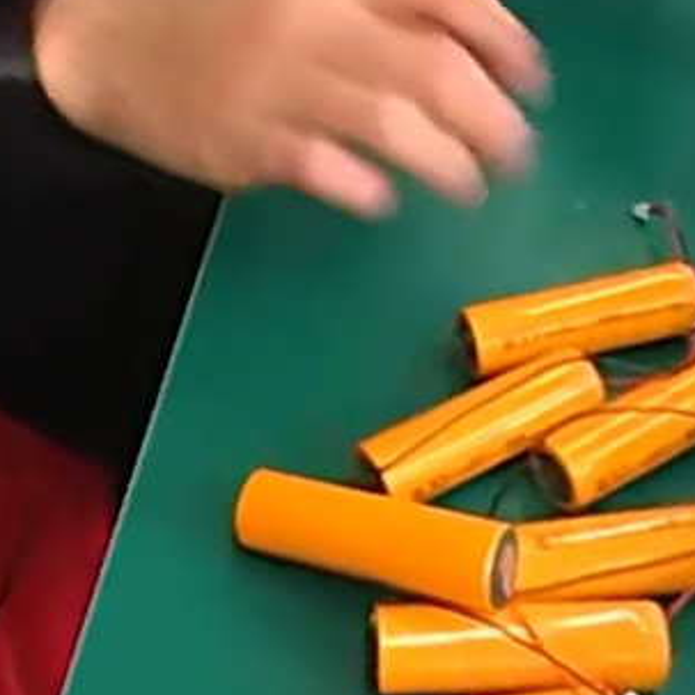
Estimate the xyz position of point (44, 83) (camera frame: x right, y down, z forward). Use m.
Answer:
(-0.093, -0.081, 0.435)

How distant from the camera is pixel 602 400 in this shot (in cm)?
40.8

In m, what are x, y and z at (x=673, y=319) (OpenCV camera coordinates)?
(0.094, -0.008, 0.430)

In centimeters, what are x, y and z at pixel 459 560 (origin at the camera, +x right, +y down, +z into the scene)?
(2.7, 5.2, 36.8)

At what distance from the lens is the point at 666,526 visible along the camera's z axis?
381 millimetres

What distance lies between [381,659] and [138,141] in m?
0.17

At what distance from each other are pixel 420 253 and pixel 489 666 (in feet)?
0.47

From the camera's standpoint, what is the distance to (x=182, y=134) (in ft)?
1.37

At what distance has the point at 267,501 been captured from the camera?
1.269ft

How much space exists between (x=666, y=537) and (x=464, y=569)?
54 mm

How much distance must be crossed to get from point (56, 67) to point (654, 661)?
0.778ft

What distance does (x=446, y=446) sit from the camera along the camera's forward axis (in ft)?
1.31

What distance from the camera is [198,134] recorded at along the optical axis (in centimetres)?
41.5

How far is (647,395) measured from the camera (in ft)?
1.34

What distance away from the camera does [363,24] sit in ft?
1.32

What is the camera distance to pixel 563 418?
404 millimetres
